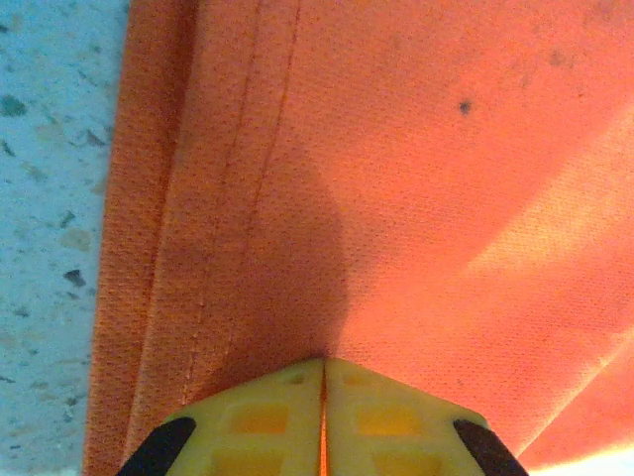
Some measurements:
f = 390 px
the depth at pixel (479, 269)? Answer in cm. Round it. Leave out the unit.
10
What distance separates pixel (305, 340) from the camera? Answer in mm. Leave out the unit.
86
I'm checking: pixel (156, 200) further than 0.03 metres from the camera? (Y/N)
Y
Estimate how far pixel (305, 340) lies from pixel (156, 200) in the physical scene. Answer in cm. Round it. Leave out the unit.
4
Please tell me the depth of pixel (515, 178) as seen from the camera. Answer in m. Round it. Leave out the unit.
0.09
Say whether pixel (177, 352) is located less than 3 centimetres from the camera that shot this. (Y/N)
N
